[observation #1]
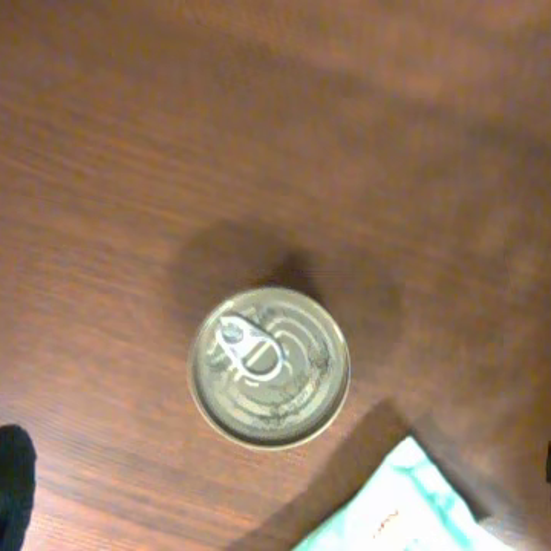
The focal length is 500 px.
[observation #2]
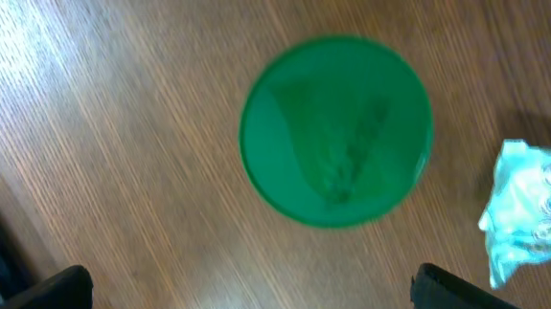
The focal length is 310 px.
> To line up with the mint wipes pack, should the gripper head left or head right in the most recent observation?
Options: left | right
right
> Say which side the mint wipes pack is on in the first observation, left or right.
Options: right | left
right
